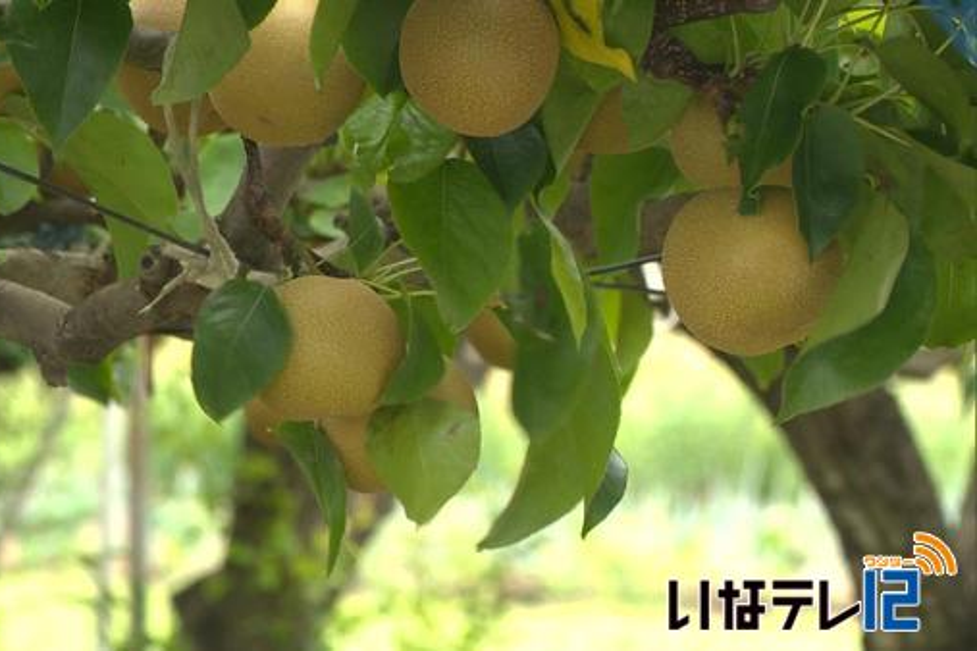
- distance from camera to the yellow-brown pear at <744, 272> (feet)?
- roughly 4.7 ft
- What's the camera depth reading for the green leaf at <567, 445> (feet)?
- roughly 4.8 ft
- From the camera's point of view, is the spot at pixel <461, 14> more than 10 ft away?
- nope
